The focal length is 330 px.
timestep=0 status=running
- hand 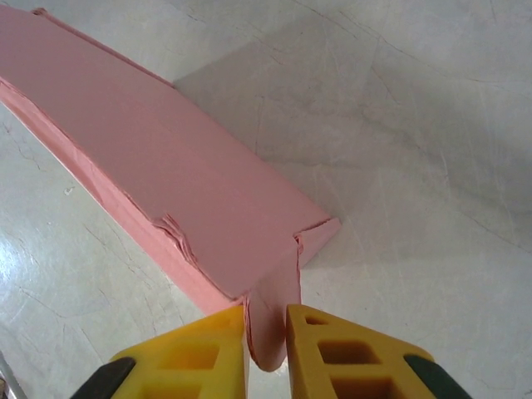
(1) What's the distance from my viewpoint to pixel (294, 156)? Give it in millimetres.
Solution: 204 mm
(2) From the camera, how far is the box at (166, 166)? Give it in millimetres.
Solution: 107 mm
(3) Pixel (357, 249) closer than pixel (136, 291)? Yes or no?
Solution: yes
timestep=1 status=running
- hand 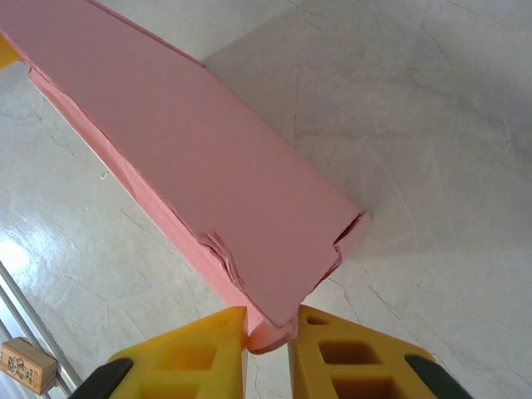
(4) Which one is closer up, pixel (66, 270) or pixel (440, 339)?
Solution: pixel (440, 339)
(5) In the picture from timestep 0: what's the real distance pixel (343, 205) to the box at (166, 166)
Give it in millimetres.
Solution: 120 mm
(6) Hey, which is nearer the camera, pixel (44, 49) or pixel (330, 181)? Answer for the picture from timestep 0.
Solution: pixel (44, 49)
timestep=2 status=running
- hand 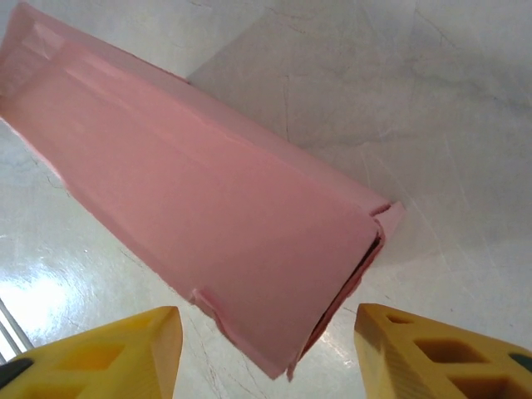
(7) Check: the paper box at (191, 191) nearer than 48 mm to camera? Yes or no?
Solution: no
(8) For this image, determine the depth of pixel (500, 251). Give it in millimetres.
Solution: 143 mm
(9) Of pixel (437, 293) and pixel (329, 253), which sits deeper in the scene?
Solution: pixel (437, 293)
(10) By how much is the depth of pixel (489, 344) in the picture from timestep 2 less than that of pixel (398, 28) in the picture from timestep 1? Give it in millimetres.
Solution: 110 mm
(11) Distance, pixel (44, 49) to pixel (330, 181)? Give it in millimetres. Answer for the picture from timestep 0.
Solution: 152 mm
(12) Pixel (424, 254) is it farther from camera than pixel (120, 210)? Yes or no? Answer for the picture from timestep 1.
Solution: no
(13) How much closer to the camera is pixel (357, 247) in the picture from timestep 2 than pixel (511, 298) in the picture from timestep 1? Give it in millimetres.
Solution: 94 mm
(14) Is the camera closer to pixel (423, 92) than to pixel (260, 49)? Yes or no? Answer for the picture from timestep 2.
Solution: yes
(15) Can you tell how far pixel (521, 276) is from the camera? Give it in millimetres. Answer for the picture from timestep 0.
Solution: 167 mm
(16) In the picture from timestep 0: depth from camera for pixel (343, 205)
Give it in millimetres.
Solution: 195 mm
